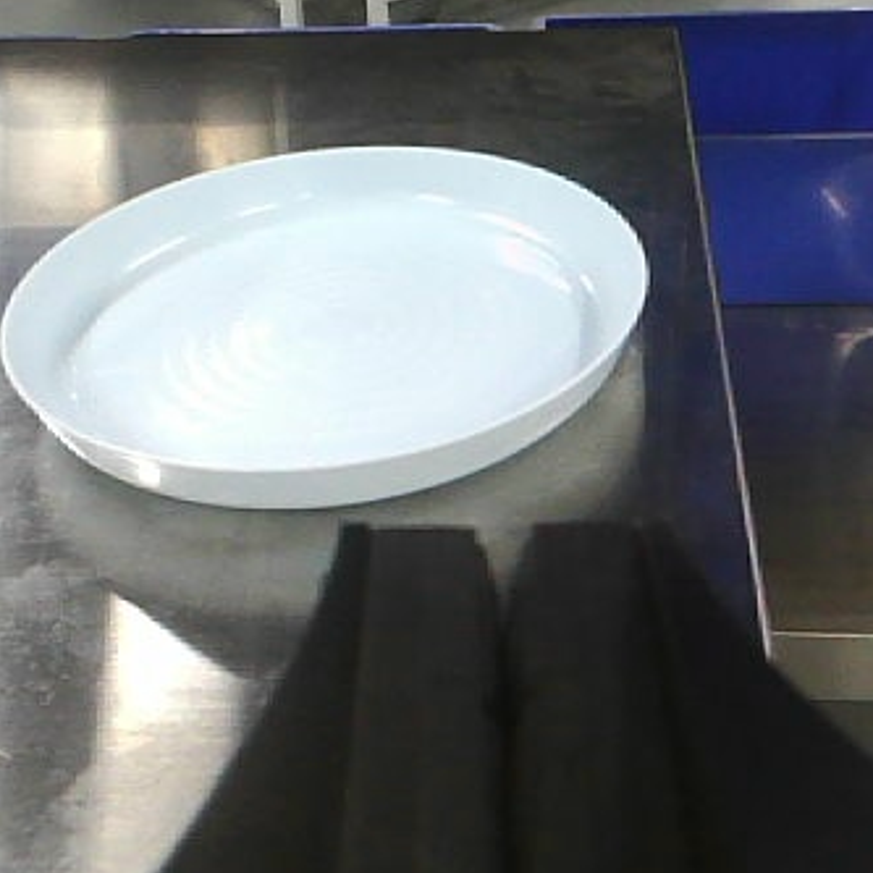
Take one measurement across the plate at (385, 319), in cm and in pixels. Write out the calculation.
Physical span ≈ 17.6 cm
Opposite edges: (9, 373), (645, 282)
Span in the image = √((645 - 9)² + (373 - 282)²) = 642 px
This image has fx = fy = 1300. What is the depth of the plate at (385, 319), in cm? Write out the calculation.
Distance from the camera = focal length · physical span / span in the image = 1300 · 17.6 / 642 = 35.6 cm
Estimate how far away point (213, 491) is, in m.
0.310
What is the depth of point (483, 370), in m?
0.365
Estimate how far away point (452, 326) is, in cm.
38.6
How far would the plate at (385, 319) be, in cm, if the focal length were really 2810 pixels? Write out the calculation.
Distance from the camera = focal length · physical span / span in the image = 2810 · 17.6 / 642 = 77.0 cm
